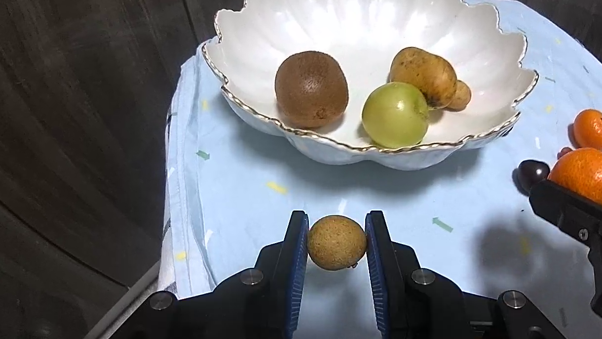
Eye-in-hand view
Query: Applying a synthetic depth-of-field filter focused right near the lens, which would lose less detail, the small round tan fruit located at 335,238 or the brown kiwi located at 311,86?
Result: the small round tan fruit
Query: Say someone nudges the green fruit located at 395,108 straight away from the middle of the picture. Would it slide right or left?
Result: right
